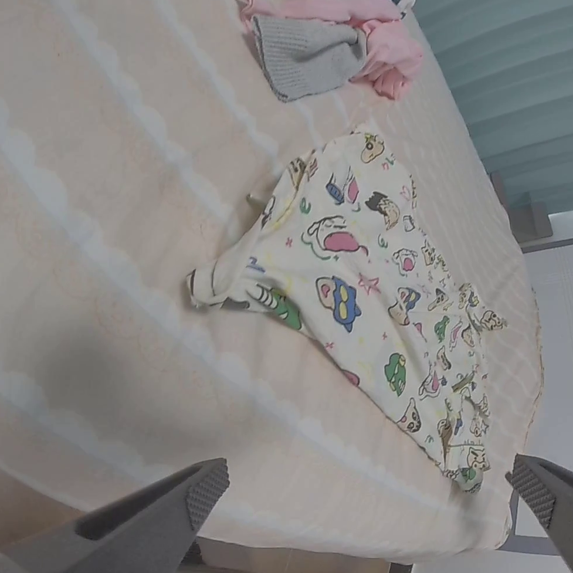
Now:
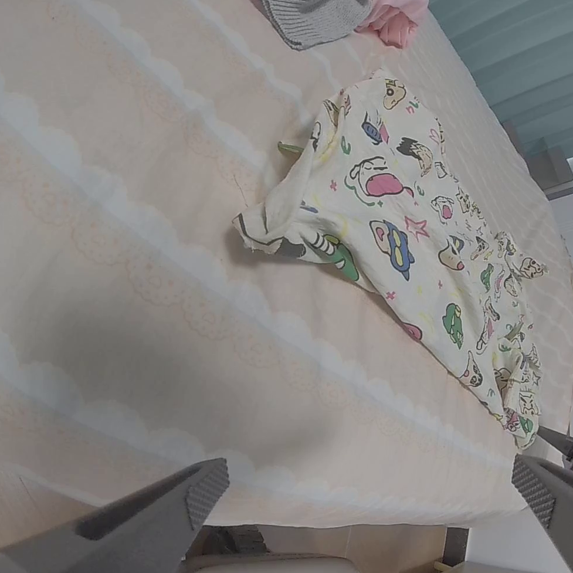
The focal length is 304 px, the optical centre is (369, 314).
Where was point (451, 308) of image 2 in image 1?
[395, 357]
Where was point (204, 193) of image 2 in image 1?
[170, 241]
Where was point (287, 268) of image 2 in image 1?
[235, 315]
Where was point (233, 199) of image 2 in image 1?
[196, 248]
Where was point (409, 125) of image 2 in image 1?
[382, 181]
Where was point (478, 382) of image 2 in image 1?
[416, 428]
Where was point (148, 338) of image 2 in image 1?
[107, 364]
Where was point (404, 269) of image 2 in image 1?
[347, 322]
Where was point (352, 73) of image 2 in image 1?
[335, 126]
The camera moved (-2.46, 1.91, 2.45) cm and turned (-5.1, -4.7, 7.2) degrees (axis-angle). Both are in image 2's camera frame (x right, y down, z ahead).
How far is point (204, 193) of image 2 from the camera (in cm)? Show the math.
Same point in image 1: (170, 241)
Lens distortion: too large to triangulate
Estimated depth ≈ 13.7 cm
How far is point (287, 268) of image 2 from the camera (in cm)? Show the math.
Same point in image 1: (235, 315)
Lens distortion: too large to triangulate
Estimated depth ≈ 17.1 cm
